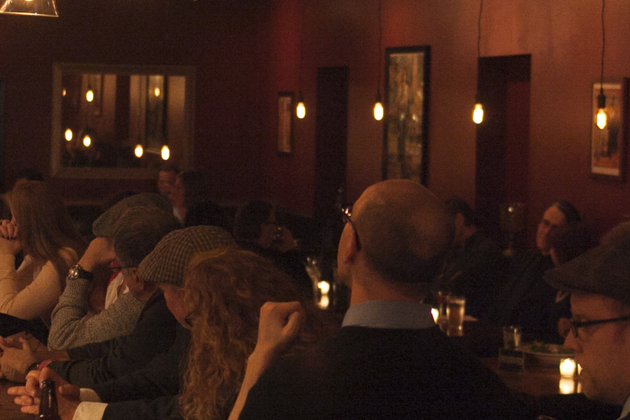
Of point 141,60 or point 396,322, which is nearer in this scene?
point 396,322

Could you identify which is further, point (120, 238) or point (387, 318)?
point (120, 238)

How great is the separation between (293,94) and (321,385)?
11.2 metres

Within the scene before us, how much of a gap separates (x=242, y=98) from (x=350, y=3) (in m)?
2.51

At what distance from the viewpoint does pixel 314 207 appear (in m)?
13.0

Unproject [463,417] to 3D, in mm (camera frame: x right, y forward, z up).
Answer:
(265, 2518, -371)

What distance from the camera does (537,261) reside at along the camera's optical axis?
757cm

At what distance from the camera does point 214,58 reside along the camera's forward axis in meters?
14.4

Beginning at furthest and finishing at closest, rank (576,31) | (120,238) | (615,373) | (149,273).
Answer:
(576,31) > (120,238) > (149,273) > (615,373)

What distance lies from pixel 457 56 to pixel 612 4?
1.96 metres

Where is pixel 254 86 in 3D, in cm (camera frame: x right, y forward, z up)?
(-63, 1456, 130)

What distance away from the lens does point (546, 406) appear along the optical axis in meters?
4.91

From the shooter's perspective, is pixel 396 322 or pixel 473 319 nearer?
pixel 396 322

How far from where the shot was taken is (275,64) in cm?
1432

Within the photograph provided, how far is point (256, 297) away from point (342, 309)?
14.6 ft

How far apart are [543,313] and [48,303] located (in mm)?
2677

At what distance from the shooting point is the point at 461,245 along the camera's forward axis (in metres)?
8.09

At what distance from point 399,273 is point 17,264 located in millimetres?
4083

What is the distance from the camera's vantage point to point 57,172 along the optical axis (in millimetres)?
13830

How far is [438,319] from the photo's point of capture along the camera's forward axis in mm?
6053

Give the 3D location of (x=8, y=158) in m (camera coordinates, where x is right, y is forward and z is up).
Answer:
(-3.07, 13.72, 0.52)

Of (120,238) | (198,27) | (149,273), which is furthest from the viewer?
(198,27)

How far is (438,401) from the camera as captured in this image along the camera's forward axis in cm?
250
